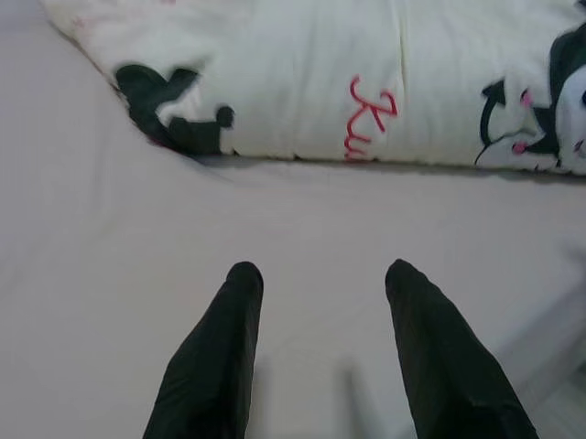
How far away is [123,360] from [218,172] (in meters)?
0.173

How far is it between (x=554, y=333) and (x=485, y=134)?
14.7 centimetres

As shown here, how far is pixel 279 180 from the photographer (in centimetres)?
31.7

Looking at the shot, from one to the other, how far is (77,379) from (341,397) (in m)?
0.144

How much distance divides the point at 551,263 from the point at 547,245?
16mm

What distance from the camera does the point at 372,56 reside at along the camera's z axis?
282 millimetres

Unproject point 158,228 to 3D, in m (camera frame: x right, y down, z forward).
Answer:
(-0.105, 0.007, 0.283)

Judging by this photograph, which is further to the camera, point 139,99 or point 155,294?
point 139,99

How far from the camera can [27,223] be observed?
29.3 cm

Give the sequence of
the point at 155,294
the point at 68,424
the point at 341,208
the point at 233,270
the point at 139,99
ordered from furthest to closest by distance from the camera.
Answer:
the point at 139,99 > the point at 341,208 > the point at 155,294 > the point at 68,424 > the point at 233,270

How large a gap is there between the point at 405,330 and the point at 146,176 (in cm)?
29.4

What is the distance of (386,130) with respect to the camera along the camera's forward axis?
0.292 m

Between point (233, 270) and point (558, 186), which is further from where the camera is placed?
point (558, 186)

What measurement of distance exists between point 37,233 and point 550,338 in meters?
0.375

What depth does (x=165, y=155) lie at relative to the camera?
13.71 inches

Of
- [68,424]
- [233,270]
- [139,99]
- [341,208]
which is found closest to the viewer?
[233,270]

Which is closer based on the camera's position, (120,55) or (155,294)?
(155,294)

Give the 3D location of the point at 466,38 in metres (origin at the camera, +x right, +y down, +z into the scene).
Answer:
(0.129, -0.138, 0.282)

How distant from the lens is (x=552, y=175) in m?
0.315

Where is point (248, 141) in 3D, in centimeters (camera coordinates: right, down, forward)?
(-4.0, -6.6, 31.3)

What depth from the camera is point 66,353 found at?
8.40 inches

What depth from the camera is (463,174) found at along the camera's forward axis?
31.5 centimetres

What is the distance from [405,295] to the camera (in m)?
0.092
